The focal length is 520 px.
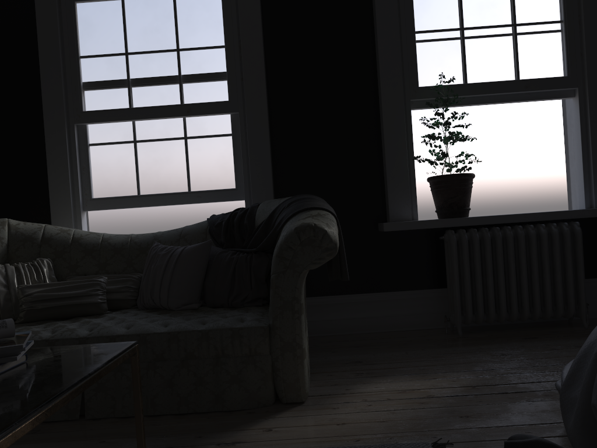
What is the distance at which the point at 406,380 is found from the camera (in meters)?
2.98

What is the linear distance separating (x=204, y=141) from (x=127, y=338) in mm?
2083

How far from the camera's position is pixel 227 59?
167 inches

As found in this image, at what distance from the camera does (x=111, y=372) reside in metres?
2.74

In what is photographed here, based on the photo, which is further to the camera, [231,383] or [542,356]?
[542,356]

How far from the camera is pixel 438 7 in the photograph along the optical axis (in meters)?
4.24

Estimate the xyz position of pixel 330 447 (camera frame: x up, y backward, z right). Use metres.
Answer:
(-0.88, -2.13, 0.13)

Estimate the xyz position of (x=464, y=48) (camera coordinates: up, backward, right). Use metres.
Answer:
(1.52, -4.23, 1.36)

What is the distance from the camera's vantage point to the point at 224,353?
272cm

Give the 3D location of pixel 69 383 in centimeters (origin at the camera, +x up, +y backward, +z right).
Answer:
(-38, -132, -58)

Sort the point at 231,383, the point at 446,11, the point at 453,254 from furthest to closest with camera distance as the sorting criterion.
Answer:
the point at 446,11 > the point at 453,254 > the point at 231,383

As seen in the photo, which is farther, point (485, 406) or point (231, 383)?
point (231, 383)

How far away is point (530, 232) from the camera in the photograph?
3.98 metres

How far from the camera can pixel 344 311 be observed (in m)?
4.35

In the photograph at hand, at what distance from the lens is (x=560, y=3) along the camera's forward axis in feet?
13.9

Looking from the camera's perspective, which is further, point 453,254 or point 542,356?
point 453,254

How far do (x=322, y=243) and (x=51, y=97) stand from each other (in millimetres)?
2913

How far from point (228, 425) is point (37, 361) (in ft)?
3.72

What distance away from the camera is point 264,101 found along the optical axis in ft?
13.8

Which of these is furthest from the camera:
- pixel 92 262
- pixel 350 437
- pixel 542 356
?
pixel 92 262

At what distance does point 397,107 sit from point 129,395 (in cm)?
293

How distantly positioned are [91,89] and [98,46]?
0.36 metres

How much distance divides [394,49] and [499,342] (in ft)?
7.93
